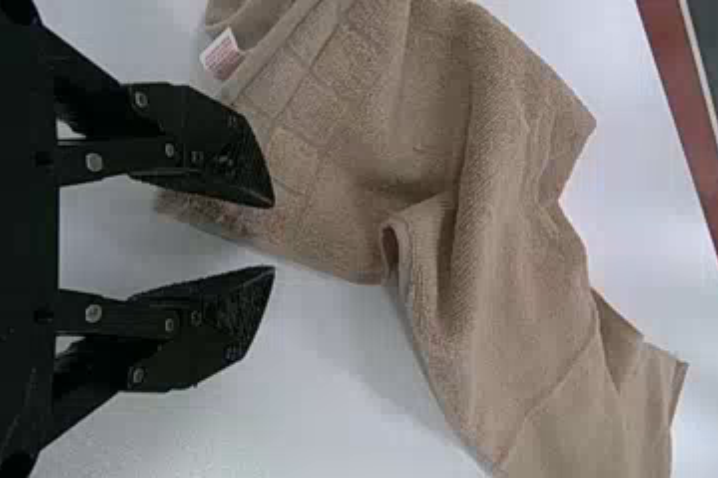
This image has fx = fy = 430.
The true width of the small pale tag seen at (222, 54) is 0.019m.
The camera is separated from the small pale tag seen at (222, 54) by 0.201m.
